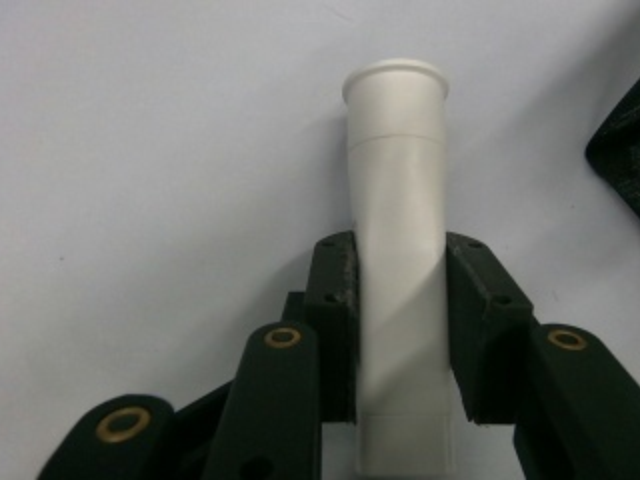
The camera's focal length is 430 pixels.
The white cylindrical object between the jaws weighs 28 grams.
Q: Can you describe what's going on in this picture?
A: A dark gripper with two jaws is closed around a white, tube-like object with a rim at its far end. Behind it is a plain, pale surface with soft shadows. Part of another dark object pokes in at the right edge.
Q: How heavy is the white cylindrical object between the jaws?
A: 28 grams
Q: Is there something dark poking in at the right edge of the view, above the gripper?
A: Yes, part of a dark object shows there.
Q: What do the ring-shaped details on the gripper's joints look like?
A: They are brassy, gold-coloured rings set into the dark parts.
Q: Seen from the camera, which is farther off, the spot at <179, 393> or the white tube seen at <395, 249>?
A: The spot at <179, 393>
